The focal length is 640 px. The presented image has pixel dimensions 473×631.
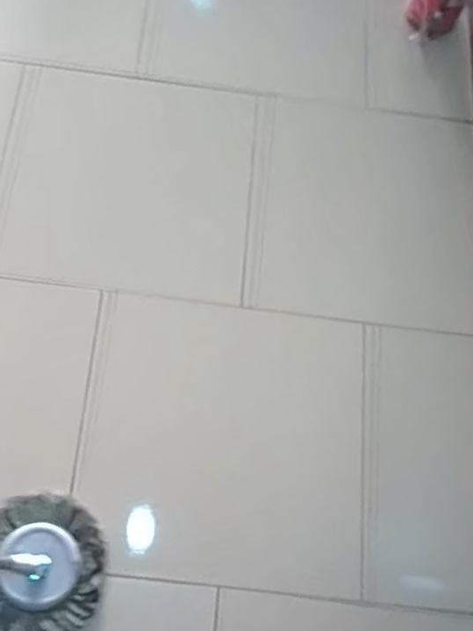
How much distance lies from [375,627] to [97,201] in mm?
1172

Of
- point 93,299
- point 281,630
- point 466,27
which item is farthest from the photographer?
point 466,27

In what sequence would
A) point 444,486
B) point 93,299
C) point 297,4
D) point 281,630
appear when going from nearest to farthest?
1. point 281,630
2. point 93,299
3. point 444,486
4. point 297,4

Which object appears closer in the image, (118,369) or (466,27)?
(118,369)

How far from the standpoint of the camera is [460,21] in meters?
1.830

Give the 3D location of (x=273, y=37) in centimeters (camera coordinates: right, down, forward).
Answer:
(11.0, -88.8, 212.5)

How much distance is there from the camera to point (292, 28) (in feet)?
6.909

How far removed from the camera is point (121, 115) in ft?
5.360

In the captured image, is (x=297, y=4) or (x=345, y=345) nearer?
(x=345, y=345)

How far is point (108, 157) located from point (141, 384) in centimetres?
60.8

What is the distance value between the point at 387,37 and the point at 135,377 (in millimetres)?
1238

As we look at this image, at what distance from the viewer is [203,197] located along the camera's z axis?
1.605m

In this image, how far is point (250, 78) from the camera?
7.170 feet

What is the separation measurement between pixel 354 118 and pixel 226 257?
54.4cm

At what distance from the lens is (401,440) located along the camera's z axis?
1641 millimetres

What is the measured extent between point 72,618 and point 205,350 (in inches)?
24.68

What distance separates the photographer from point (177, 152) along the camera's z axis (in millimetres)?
1615

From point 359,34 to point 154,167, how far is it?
2.936ft

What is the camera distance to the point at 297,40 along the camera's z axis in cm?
212.9

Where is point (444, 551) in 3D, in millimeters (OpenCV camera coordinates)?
(492, 565, 1530)

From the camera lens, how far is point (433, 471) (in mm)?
1601

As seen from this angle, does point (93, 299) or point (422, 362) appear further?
point (422, 362)

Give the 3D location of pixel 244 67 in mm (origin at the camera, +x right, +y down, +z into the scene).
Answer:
(18, -813, 2163)
